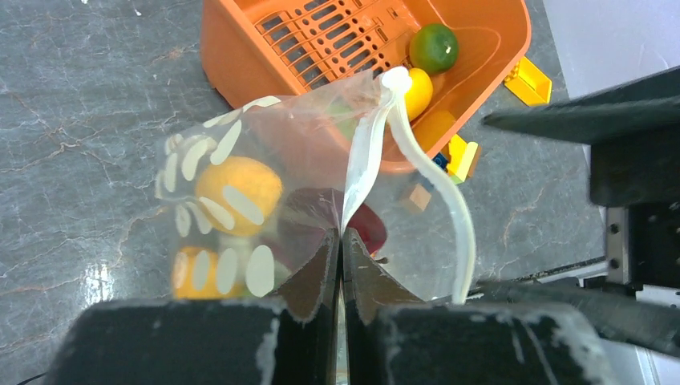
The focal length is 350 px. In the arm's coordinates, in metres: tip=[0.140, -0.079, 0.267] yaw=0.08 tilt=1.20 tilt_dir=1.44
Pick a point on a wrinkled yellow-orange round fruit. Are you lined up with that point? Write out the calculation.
Wrinkled yellow-orange round fruit: at (239, 186)
Going straight down, the gripper lands at: (230, 267)
Gap right in the picture: about -0.033 m, ignoring height (the point only appears right of the landing spot because of the viewpoint)
Gap up in the picture: about 0.033 m
Picture right, in the arm's axes = (cos(yaw), sin(yaw)) = (cos(0.08), sin(0.08)) = (0.997, 0.080)
Picture up, in the arm's axes = (-sin(yaw), cos(yaw)) = (-0.080, 0.997)
Move = gap right * picture right + gap up * picture up = -0.033 * (0.997, 0.080) + 0.033 * (-0.080, 0.997) = (-0.036, 0.030) m
New position = tip + move = (0.140, -0.079) + (-0.036, 0.030) = (0.104, -0.049) m
Length of the move = sqrt((-0.036)^2 + 0.030^2) = 0.047 m
Lined up (within 0.02 m)? 0.047 >= 0.02, so no
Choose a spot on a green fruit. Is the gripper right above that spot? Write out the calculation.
Green fruit: at (433, 47)
Going straight down, the gripper lands at: (230, 267)
Gap right in the picture: about 0.246 m
Gap up in the picture: about 0.308 m
Picture right, in the arm's axes = (cos(yaw), sin(yaw)) = (cos(0.08), sin(0.08)) = (0.997, 0.080)
Picture up, in the arm's axes = (-sin(yaw), cos(yaw)) = (-0.080, 0.997)
Move = gap right * picture right + gap up * picture up = 0.246 * (0.997, 0.080) + 0.308 * (-0.080, 0.997) = (0.221, 0.327) m
New position = tip + move = (0.140, -0.079) + (0.221, 0.327) = (0.361, 0.248) m
Length of the move = sqrt(0.221^2 + 0.327^2) = 0.395 m
Lined up (within 0.02 m)? 0.395 >= 0.02, so no
